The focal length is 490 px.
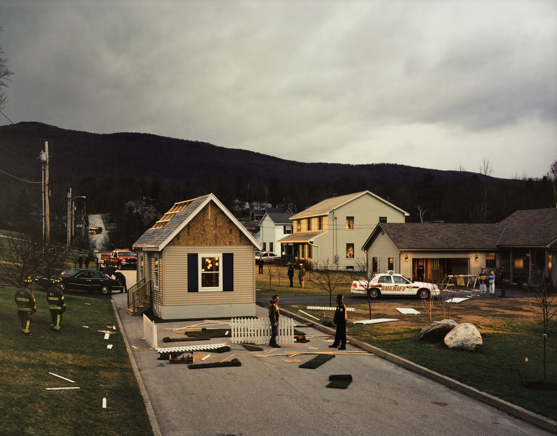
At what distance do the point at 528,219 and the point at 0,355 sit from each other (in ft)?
144

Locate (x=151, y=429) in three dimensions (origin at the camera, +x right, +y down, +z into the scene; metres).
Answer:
(-2.23, 3.72, 8.64)

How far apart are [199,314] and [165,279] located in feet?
7.96

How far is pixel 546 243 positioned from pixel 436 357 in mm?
27032

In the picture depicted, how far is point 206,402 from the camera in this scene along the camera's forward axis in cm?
1059

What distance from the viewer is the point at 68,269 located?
36375 millimetres

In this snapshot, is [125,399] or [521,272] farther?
[521,272]

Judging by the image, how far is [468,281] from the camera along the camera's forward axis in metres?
41.2

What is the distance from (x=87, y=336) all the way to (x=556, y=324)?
741 inches

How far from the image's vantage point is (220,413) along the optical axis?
986 centimetres

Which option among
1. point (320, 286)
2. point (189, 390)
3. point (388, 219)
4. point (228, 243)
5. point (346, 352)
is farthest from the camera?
point (388, 219)

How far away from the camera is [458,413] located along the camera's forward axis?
9.98 m

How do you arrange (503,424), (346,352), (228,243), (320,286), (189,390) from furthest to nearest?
(320,286) > (228,243) > (346,352) > (189,390) > (503,424)

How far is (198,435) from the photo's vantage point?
8.64m

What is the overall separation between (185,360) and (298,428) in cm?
643

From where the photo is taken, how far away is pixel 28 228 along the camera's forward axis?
3098 cm

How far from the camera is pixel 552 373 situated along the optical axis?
12.8 m

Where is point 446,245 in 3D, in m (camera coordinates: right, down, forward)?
(14.75, 2.41, 43.19)

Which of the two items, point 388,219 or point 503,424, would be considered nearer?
point 503,424

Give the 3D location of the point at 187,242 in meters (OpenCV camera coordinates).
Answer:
(-4.35, 1.19, 23.55)

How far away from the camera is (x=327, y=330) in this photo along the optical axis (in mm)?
20500

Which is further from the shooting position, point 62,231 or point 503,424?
point 62,231

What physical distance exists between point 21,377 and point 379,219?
52.1 m
